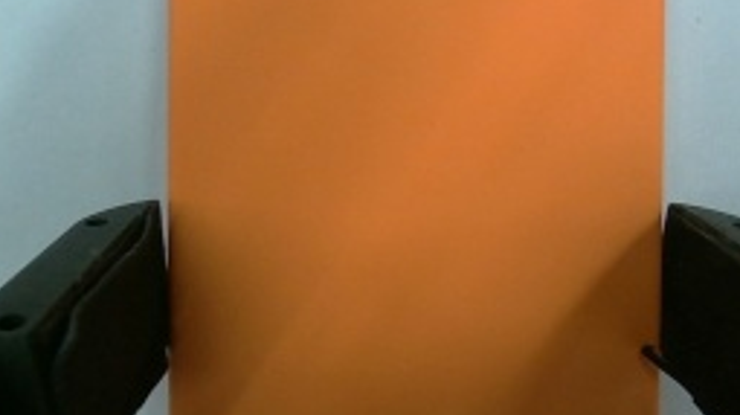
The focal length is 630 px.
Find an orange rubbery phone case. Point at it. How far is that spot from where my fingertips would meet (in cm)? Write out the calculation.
Where the fingertips would meet: at (396, 211), depth ≈ 10.8 cm
Orange rubbery phone case: at (416, 27), depth ≈ 8.8 cm
Ahead = object depth - fingertip depth = 8.8 - 10.8 = -2.0 cm
Right of the fingertips ≈ 0.2 cm
Down from the fingertips ≈ -2.5 cm
Total distance = sqrt(ahead^2 + right^2 + down^2) = sqrt((-2.0)^2 + 0.2^2 + (-2.5)^2) = 3.2 cm
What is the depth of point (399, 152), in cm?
8.8
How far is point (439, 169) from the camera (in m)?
0.088
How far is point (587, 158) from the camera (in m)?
0.088
